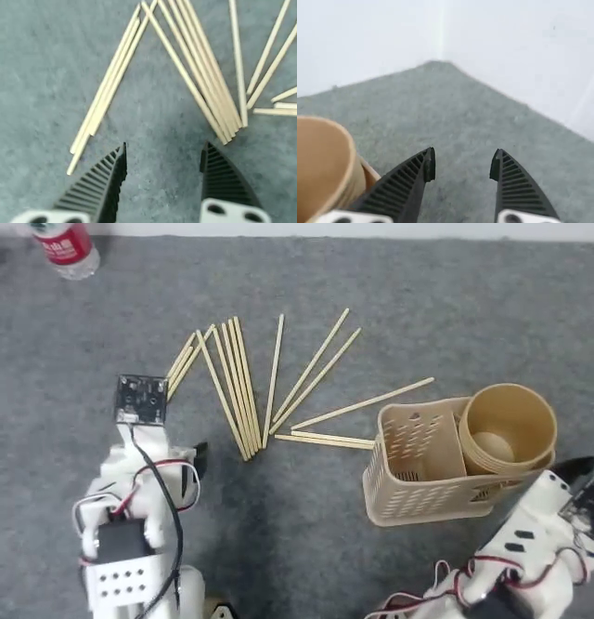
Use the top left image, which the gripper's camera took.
<question>What's the z-distance of the wooden chopsticks near x=197, y=69 from the camera (inches)? Digits only.</question>
<answer>8.3</answer>
<question>what's the real distance the wooden chopsticks near x=197, y=69 to the spot at x=294, y=85
Give it in inches. Digits only.</question>
<answer>3.6</answer>
<question>Camera distance of the spot at x=70, y=143 (inches)? Digits only.</question>
<answer>7.9</answer>
<question>Say which is more distant from the camera: the spot at x=64, y=53 or the spot at x=76, y=162.</question>
<answer>spot at x=64, y=53</answer>
<question>What distance separates the spot at x=175, y=9 from the camera (inches)? Digits only.</question>
<answer>9.0</answer>
